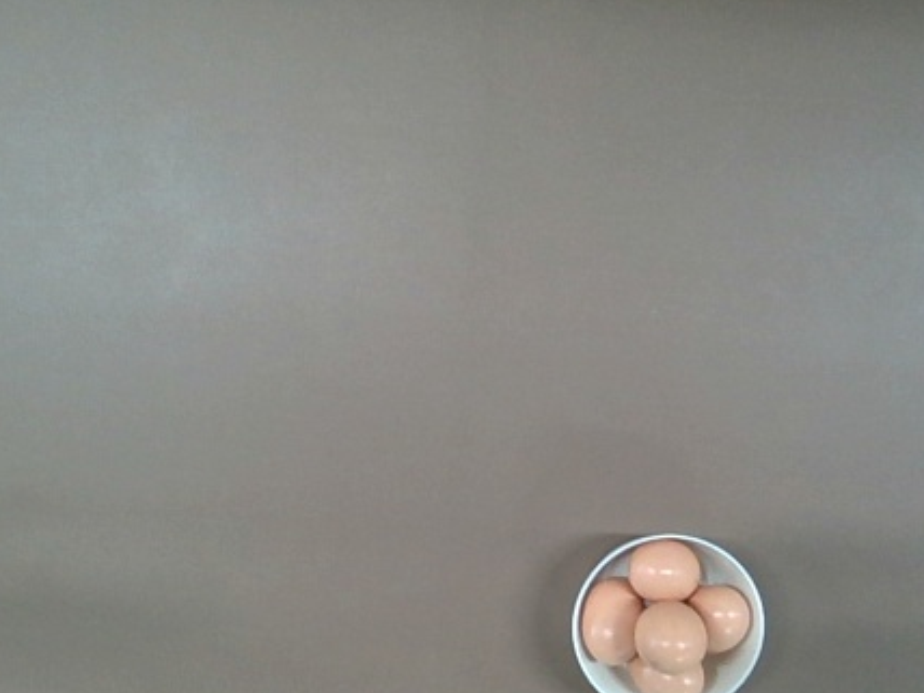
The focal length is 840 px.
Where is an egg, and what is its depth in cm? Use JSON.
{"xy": [614, 605], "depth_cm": 51.6}
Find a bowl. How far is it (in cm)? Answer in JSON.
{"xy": [724, 568], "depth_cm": 52.9}
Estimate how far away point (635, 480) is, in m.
0.550
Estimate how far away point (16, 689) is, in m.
0.581
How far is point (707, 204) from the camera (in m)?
0.528
